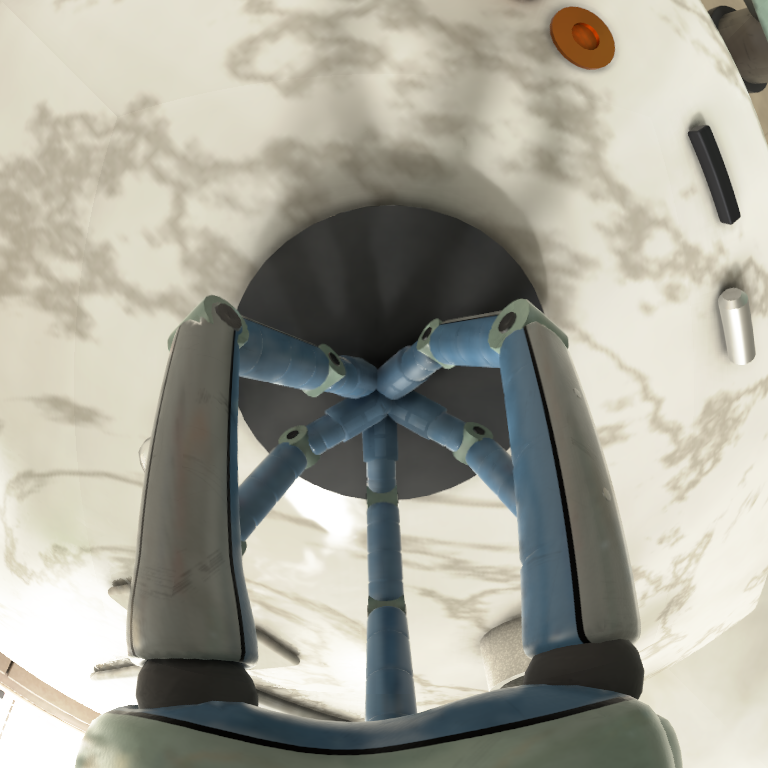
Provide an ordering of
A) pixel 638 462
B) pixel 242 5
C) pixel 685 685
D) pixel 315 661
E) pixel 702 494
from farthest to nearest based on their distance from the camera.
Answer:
pixel 685 685 → pixel 315 661 → pixel 702 494 → pixel 638 462 → pixel 242 5

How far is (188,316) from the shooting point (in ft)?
0.254

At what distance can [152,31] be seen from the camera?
0.371 feet

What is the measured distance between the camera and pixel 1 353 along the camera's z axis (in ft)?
0.604

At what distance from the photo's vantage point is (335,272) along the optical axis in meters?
0.153

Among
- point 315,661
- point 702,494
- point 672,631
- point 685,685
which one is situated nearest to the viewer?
point 702,494

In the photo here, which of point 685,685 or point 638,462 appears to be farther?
point 685,685

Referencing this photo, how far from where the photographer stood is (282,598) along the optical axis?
0.295 m

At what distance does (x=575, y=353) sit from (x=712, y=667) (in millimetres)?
2593

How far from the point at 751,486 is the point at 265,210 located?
486 mm

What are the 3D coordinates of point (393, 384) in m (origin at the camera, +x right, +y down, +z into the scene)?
(0.004, 0.000, 0.149)

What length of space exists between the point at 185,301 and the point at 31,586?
1.646 ft

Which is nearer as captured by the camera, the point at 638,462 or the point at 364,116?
the point at 364,116

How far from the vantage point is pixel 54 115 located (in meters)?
0.124

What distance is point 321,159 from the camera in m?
0.154

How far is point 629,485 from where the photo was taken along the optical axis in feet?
0.823

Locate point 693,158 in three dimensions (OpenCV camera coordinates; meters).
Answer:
(0.174, -0.126, 0.147)

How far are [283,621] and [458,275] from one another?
1.094 ft

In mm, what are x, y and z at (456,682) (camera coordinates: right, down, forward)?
(95, 390, 407)

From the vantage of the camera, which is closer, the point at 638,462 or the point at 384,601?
the point at 384,601

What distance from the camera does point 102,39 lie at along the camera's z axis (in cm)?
10.9

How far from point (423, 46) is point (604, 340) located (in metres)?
0.178

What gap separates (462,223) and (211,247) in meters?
0.116
